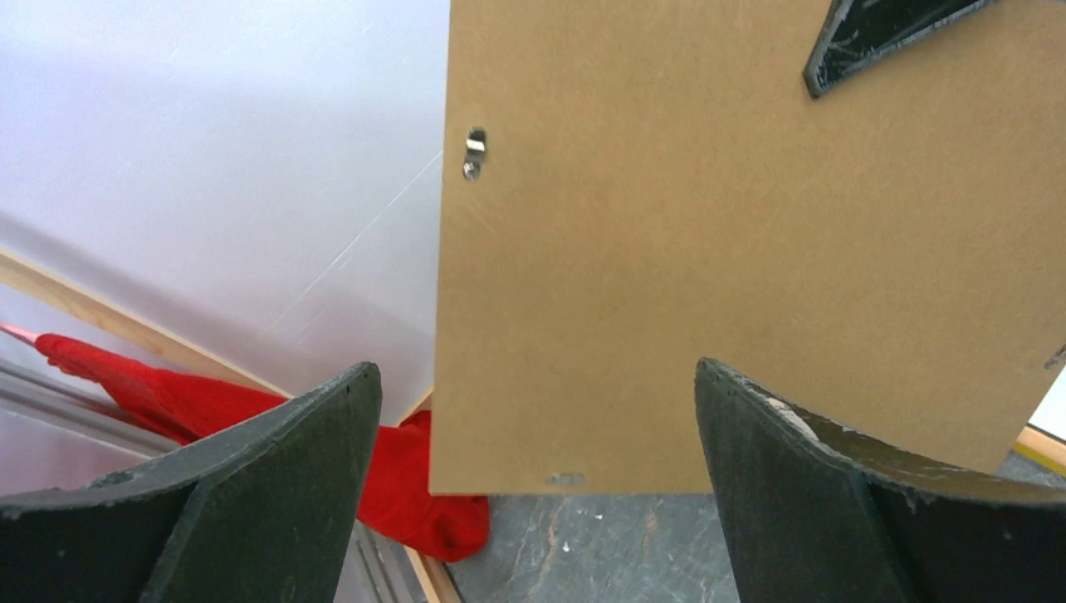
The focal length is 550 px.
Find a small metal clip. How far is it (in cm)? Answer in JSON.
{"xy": [475, 138], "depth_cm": 23.5}
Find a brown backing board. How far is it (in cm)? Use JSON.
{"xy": [704, 214], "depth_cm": 26.5}
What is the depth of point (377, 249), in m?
0.685
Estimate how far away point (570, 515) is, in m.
0.584
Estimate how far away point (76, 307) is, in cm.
53.0
